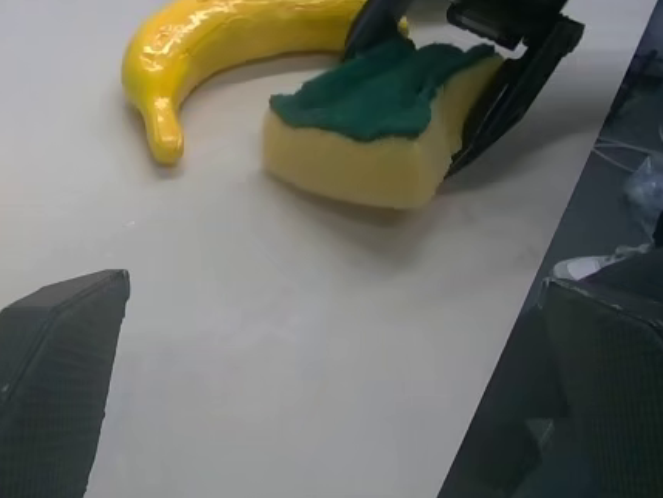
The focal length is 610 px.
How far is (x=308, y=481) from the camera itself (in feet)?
0.508

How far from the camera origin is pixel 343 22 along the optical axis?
287 millimetres

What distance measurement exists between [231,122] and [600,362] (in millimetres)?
201

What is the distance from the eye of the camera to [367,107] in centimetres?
22.2

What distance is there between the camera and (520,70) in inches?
9.56

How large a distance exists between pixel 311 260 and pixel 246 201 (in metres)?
0.036

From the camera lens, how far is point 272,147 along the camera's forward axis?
231 millimetres

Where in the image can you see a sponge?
(374, 118)

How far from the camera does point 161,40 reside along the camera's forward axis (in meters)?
0.250

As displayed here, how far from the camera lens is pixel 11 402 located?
0.196 ft

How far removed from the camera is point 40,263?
0.632 feet

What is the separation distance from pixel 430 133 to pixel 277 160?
57mm

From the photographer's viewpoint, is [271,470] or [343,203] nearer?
[271,470]

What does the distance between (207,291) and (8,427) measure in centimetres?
13.8

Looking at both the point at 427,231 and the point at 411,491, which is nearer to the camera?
the point at 411,491

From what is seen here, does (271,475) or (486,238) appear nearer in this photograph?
(271,475)

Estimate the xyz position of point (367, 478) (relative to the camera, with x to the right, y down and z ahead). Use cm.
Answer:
(0.9, 6.0, 15.8)

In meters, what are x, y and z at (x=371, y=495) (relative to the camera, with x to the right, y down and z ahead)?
(0.010, 0.063, 0.156)
